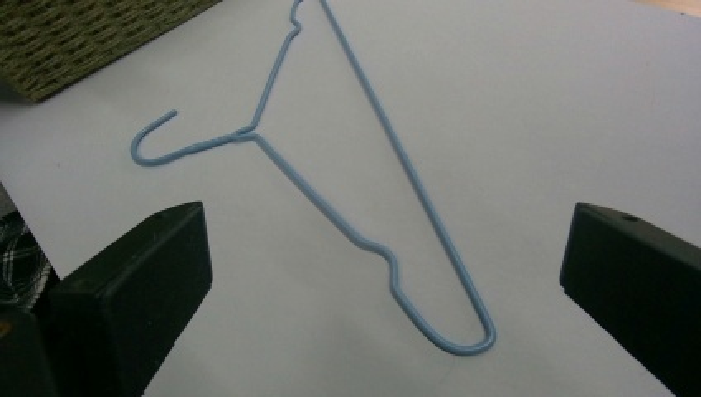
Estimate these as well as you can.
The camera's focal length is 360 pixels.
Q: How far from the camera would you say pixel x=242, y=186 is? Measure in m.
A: 0.258
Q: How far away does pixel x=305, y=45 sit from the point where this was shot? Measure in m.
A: 0.349
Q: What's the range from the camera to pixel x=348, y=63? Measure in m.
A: 0.326
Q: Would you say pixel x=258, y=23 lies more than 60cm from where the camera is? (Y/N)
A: N
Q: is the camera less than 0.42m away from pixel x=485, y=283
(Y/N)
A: Y
